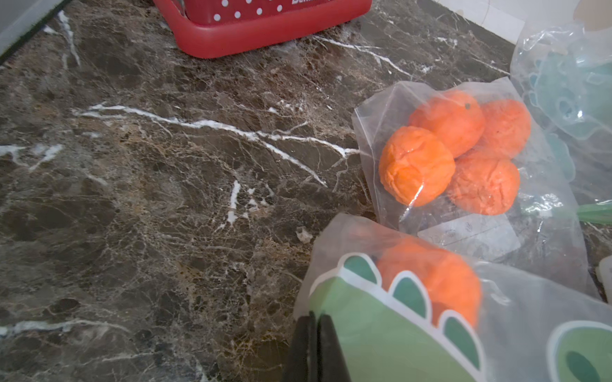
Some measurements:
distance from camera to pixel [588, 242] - 0.297 meters
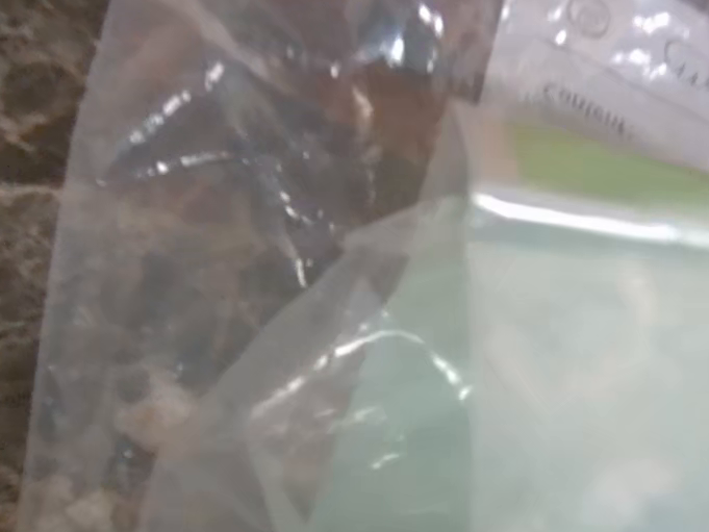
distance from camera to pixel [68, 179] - 0.121 meters
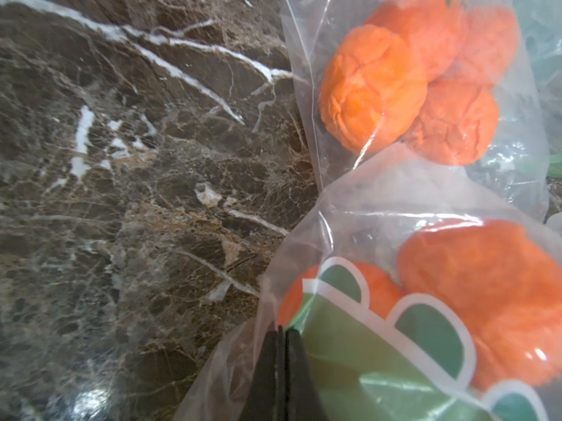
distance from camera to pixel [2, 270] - 0.110 meters
